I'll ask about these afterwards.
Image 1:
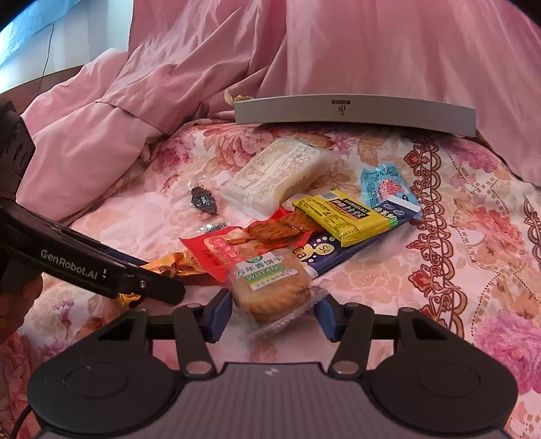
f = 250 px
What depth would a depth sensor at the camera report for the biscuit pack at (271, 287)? 126 mm.
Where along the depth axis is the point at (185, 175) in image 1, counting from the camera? 391 mm.
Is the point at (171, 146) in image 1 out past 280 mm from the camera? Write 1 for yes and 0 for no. 1
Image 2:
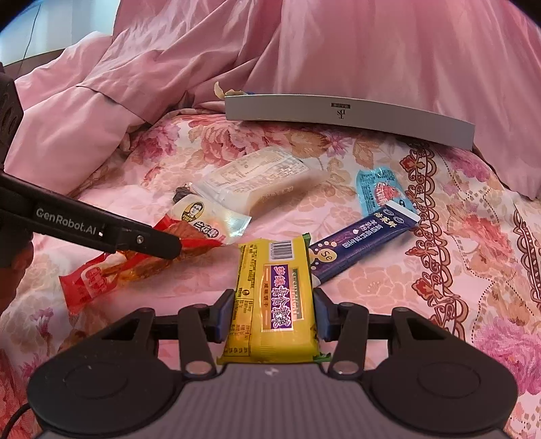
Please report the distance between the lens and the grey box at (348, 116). 269 mm.
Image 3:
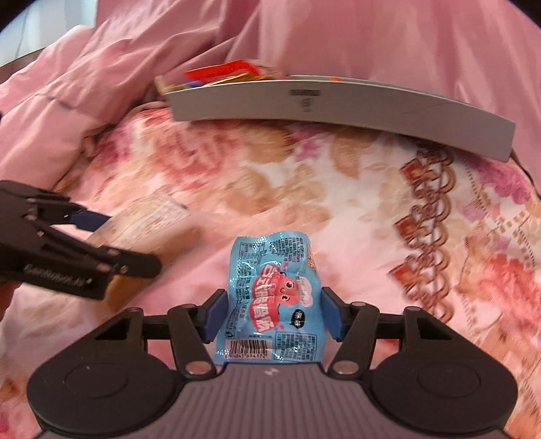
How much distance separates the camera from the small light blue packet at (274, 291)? 123 mm.
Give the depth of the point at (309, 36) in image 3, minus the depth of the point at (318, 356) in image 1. 186 mm.
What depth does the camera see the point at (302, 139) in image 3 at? 216 mm.
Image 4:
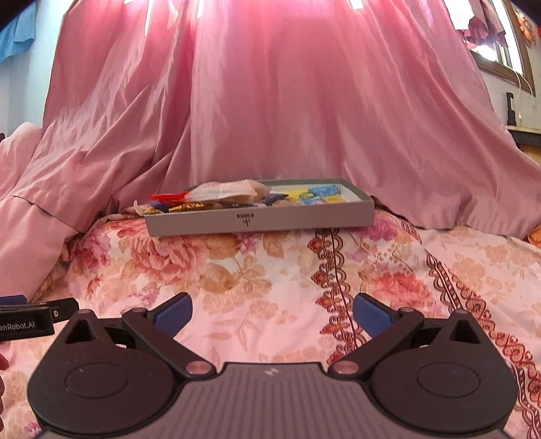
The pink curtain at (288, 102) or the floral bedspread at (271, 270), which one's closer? The floral bedspread.
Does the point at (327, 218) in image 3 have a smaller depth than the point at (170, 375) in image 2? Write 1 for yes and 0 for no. 0
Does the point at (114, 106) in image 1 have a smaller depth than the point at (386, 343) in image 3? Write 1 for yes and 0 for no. 0
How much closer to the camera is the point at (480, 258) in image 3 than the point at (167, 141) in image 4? 406 mm.
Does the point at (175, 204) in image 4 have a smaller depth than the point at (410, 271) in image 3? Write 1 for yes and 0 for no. 0
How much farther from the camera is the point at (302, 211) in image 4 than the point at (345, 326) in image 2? 254 mm.
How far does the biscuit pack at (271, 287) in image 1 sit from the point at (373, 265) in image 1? 110 mm.
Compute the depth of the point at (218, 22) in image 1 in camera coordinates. 509 mm.
